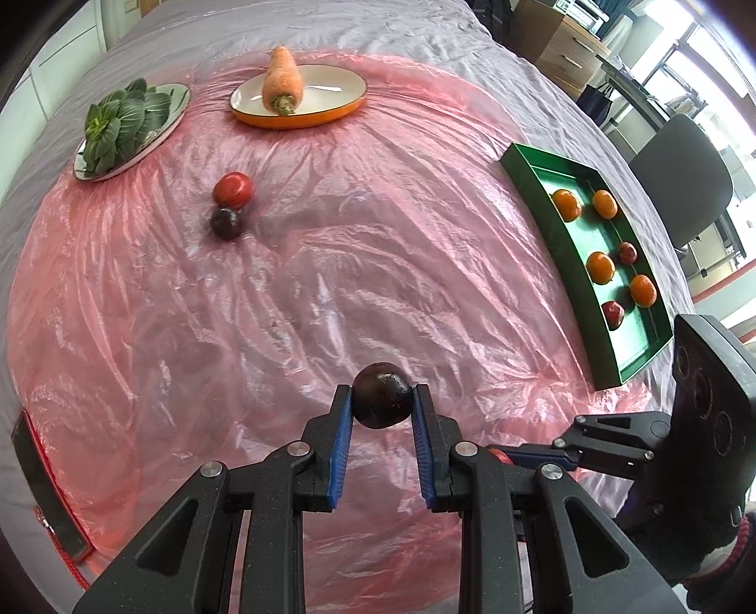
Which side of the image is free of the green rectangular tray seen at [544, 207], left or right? left
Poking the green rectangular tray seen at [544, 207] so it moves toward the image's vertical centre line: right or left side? right
